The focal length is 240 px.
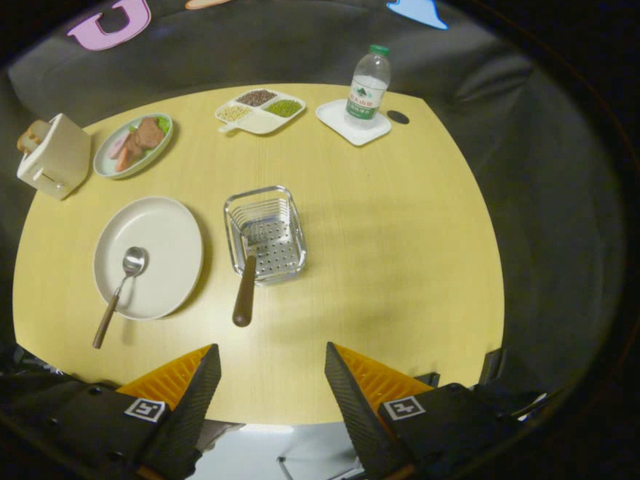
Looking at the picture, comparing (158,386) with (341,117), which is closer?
(158,386)

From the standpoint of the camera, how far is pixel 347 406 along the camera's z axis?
0.283 feet

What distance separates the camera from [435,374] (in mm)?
279

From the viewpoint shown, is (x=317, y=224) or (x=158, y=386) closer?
(x=158, y=386)

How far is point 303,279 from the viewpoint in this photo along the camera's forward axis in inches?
12.56

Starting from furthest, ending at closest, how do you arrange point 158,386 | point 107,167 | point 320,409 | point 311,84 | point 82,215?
1. point 311,84
2. point 107,167
3. point 82,215
4. point 320,409
5. point 158,386

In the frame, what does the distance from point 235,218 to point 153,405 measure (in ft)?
0.839

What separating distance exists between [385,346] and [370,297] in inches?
3.29

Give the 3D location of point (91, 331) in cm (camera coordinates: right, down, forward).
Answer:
(-38.0, 17.4, 23.2)

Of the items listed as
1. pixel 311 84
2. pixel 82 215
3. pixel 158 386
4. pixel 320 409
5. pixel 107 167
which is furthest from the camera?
pixel 311 84

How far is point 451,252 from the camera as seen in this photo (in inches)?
14.58

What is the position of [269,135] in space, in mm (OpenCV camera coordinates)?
(-91, -238, 423)

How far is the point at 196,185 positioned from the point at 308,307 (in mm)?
295

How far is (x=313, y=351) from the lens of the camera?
0.921ft

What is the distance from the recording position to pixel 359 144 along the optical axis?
42.2 cm

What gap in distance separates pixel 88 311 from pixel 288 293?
1.181ft

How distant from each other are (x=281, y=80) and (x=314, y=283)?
63.1 centimetres

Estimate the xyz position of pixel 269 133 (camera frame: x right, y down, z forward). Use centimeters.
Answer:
(-9.1, -24.5, 42.5)

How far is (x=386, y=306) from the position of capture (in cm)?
31.8

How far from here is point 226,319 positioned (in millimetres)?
283

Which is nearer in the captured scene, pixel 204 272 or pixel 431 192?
pixel 204 272

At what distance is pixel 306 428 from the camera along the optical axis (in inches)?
9.31

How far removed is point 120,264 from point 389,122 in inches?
24.27
